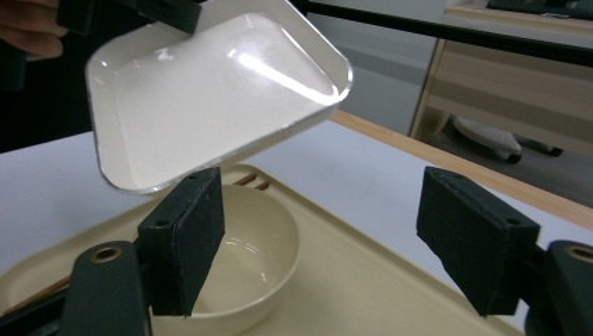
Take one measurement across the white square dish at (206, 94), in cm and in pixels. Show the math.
True size ≈ 15.3 cm
Edge pixels: (95, 132), (325, 40)
Size in pixels = sqrt((325 - 95)^2 + (132 - 40)^2) = 248 px
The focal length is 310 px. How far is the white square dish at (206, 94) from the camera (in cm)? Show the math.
Distance = focal length * true size / size in pixels = 310 * 15.3 / 248 = 19.1 cm
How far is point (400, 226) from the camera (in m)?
0.335
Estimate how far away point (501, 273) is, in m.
0.067
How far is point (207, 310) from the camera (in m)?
0.238
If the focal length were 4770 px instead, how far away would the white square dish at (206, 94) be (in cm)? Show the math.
Distance = focal length * true size / size in pixels = 4770 * 15.3 / 248 = 294.3 cm
